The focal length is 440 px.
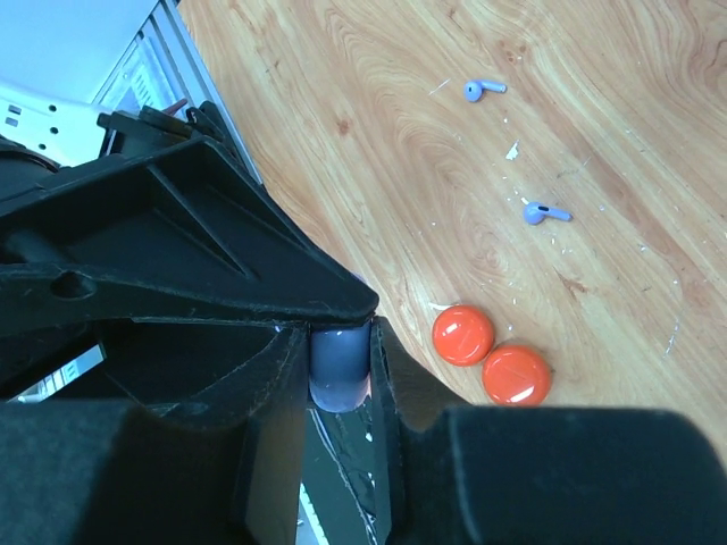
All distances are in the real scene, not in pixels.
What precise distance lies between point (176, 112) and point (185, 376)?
0.528m

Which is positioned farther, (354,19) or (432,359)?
(354,19)

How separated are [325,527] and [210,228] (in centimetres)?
40.0

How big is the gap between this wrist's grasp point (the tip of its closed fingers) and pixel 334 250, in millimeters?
299

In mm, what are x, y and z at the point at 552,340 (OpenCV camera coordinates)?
(146, 53, 333)

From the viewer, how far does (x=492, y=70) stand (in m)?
0.369

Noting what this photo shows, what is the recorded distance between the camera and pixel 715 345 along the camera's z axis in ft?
0.925

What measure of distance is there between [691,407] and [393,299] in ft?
0.757

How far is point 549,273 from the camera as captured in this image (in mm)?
337

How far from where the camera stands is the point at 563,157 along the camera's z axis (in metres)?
0.336

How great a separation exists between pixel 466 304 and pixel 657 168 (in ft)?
0.551

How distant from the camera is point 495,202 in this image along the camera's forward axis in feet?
1.187

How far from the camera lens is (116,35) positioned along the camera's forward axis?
2.099 feet

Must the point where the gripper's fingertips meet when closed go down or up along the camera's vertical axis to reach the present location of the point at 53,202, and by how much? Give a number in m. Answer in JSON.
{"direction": "up", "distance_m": 0.037}

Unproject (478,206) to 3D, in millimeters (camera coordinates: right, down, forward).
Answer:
(99, -53, 369)

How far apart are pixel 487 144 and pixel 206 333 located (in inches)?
11.27

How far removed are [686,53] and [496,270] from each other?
0.195 meters

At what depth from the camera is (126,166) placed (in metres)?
0.125

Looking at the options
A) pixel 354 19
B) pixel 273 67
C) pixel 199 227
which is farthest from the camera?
pixel 273 67

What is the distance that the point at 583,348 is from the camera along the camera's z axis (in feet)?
1.058

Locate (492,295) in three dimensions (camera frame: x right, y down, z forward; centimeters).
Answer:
(10.8, 2.1, 36.0)

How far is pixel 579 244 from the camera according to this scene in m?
0.327

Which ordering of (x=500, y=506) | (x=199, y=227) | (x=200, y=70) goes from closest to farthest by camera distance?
(x=500, y=506) < (x=199, y=227) < (x=200, y=70)

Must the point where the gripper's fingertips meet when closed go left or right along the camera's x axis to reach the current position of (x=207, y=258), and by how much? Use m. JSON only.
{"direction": "left", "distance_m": 0.039}

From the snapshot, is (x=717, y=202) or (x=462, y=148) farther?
(x=462, y=148)

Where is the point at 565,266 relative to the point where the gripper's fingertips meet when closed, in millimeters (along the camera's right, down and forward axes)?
(161, -22, 183)

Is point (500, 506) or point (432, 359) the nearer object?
point (500, 506)
